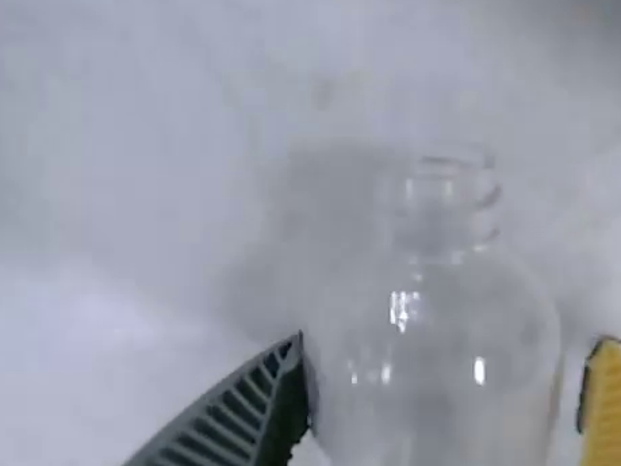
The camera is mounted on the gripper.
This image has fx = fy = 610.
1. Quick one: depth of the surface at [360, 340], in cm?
About 12.7 cm.
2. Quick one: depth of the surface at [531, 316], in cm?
About 12.3 cm.
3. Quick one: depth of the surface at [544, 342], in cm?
About 12.4 cm.
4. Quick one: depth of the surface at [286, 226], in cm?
About 12.8 cm.
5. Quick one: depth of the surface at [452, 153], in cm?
About 11.8 cm.
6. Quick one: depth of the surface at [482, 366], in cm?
About 12.6 cm.
